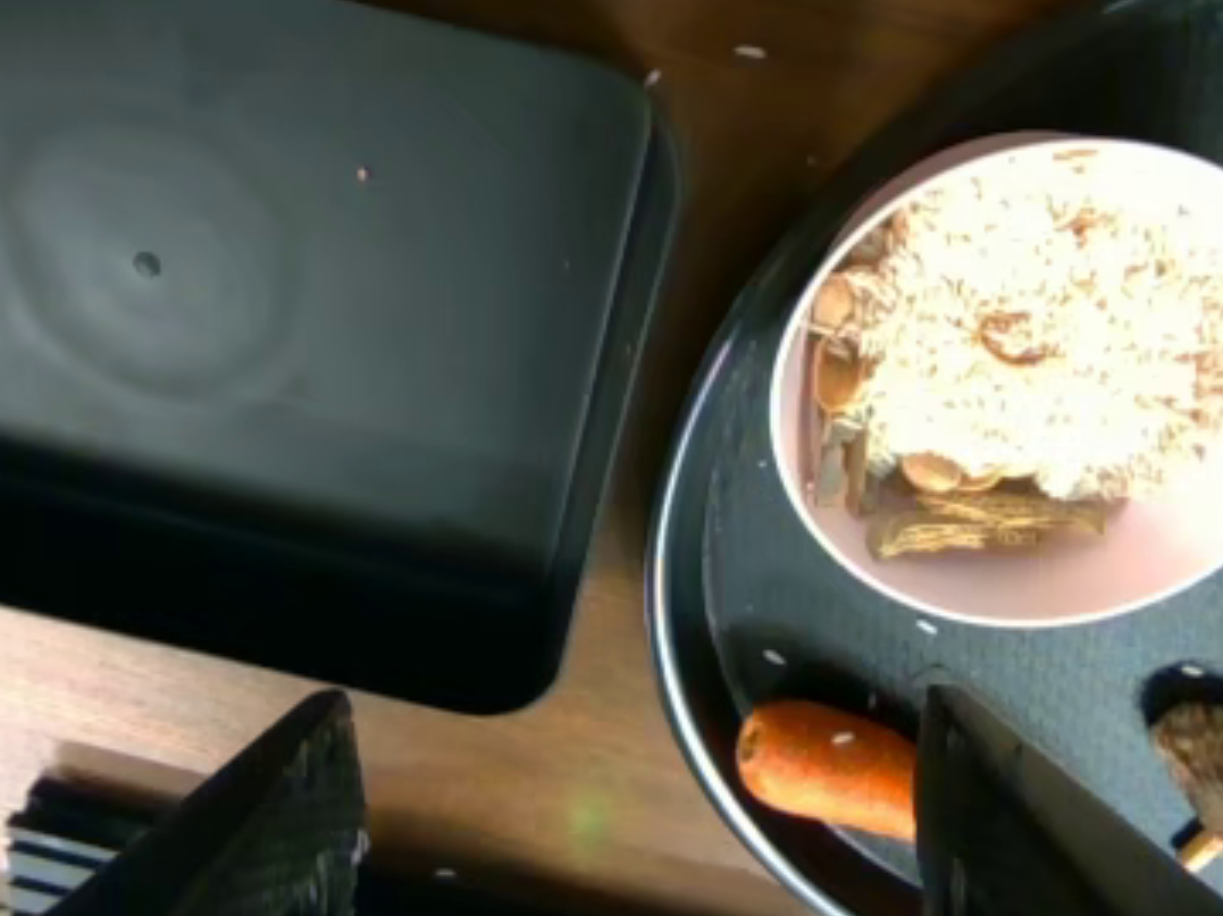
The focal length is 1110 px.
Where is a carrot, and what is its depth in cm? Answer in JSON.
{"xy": [829, 764], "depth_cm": 32.1}
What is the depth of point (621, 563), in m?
0.329
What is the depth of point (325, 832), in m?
0.084
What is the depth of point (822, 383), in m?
0.269
